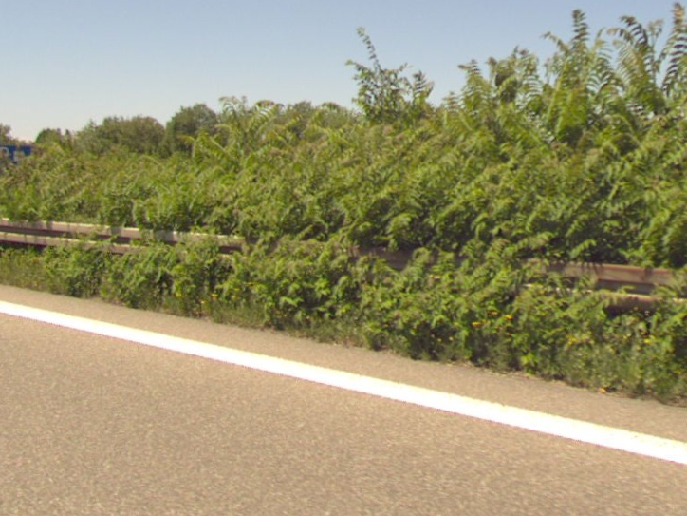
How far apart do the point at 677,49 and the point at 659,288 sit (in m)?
3.17

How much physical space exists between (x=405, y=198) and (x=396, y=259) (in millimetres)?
544

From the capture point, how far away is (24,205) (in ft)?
42.0

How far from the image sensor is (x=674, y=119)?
710 centimetres

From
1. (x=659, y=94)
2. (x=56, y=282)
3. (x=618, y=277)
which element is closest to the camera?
(x=618, y=277)

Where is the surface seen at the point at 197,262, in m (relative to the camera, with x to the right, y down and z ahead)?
(-1.39, 0.03, 9.42)

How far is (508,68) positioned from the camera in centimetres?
869

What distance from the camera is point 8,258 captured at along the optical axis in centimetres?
1387

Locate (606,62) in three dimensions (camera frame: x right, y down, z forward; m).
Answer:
(2.19, -1.57, 7.59)

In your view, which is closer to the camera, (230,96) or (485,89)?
(485,89)

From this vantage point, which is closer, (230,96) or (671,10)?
(671,10)

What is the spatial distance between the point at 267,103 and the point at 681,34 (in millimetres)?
5096

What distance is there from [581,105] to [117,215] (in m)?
7.57

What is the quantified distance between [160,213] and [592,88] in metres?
4.98

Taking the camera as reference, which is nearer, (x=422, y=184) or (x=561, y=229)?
(x=561, y=229)

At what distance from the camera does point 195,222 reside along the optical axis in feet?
33.5

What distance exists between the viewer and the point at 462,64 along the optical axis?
913 cm

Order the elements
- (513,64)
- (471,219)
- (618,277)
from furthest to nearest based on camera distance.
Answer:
1. (513,64)
2. (471,219)
3. (618,277)

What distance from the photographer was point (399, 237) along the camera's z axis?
7.84 m

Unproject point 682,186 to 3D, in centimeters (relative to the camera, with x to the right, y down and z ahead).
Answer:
(240, -48, 651)

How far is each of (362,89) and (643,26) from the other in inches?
117

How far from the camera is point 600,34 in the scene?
8.24 m

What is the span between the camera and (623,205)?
6619mm
